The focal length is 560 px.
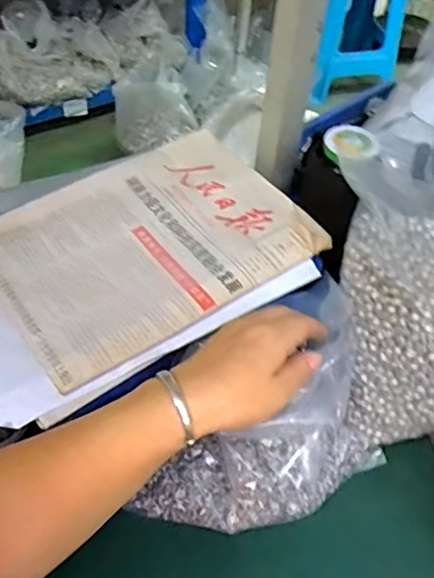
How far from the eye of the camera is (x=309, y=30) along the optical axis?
0.46m

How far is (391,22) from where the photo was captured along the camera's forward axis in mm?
2023

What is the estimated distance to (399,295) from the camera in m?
0.42

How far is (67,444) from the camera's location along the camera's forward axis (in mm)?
345

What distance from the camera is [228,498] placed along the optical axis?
434 millimetres

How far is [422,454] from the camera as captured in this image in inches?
18.96

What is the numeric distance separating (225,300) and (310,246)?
99 mm

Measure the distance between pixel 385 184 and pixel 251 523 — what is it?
30.8cm

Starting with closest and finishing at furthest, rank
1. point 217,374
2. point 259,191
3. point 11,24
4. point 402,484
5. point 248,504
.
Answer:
1. point 217,374
2. point 248,504
3. point 402,484
4. point 259,191
5. point 11,24

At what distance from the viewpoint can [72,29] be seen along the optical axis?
1843 mm

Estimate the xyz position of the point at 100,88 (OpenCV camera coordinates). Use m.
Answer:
(-0.423, -0.722, 1.988)

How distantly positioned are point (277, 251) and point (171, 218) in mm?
102

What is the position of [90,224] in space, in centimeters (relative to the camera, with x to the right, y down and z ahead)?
(-11.5, -5.8, 49.9)

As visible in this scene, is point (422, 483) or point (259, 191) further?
point (259, 191)

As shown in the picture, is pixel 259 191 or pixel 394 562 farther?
pixel 259 191

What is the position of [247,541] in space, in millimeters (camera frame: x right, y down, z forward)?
(24, 197, 438)

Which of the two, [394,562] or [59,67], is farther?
[59,67]

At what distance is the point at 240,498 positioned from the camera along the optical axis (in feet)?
1.39

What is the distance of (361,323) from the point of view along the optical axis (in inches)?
17.44

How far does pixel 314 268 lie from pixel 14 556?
1.056 feet

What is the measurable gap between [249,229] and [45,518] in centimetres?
29.2

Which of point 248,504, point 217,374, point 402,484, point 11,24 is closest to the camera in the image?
point 217,374

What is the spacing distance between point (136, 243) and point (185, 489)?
209 millimetres
